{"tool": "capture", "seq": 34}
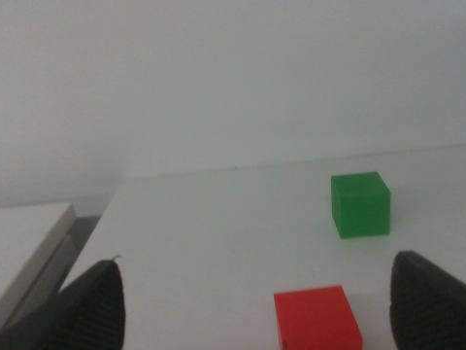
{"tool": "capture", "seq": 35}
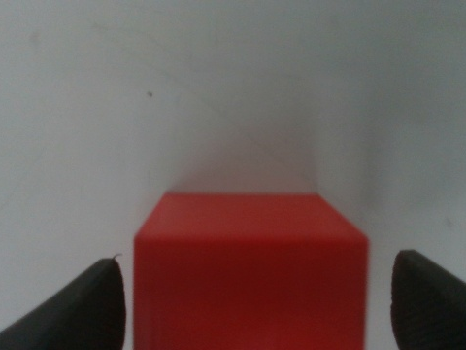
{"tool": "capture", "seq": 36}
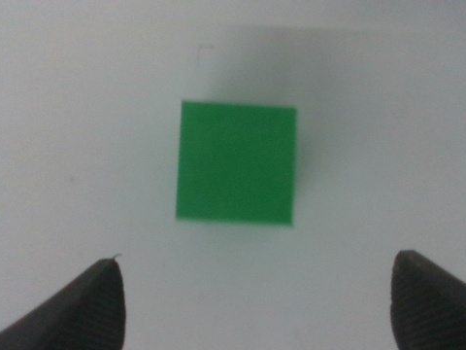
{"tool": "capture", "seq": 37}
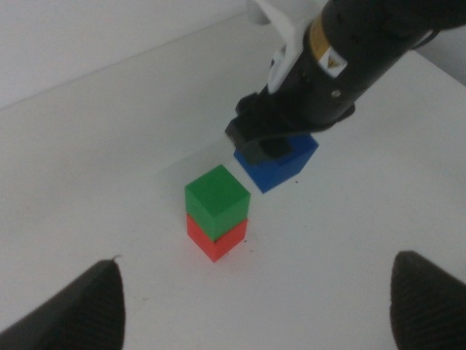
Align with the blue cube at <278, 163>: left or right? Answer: right
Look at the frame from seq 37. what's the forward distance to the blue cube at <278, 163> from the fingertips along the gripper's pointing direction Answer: 0.264 m
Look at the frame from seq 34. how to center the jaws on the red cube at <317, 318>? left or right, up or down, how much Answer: 0.048 m to the right / 0.128 m down
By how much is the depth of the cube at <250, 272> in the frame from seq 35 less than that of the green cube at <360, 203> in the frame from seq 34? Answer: 0.346 m
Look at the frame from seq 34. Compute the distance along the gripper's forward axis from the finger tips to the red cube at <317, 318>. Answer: 0.147 m
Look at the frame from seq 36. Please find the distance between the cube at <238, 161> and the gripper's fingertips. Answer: 0.072 m
